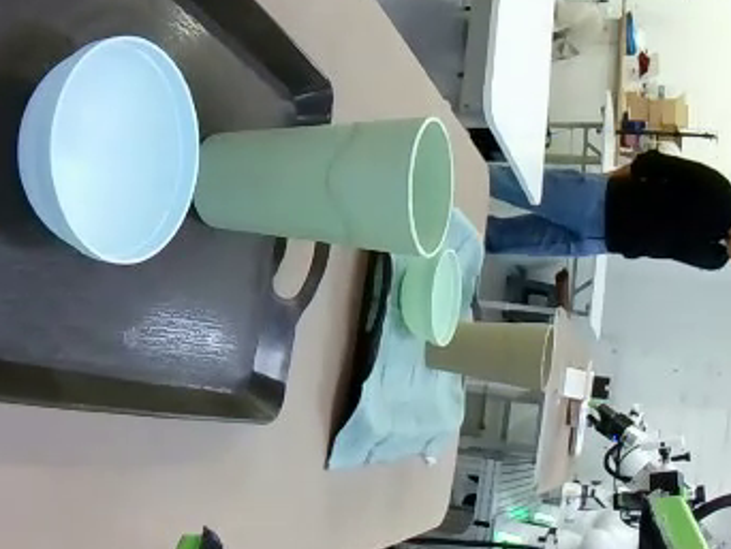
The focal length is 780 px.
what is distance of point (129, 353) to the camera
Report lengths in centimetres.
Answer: Around 50.8 centimetres
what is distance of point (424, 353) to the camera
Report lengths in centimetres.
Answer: Around 97.6 centimetres
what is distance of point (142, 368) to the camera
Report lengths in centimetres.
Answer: Around 52.2 centimetres
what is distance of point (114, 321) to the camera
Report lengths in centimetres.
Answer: Around 49.2 centimetres
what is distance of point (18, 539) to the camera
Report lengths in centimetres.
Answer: Around 40.8 centimetres
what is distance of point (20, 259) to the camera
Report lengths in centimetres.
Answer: Around 40.2 centimetres
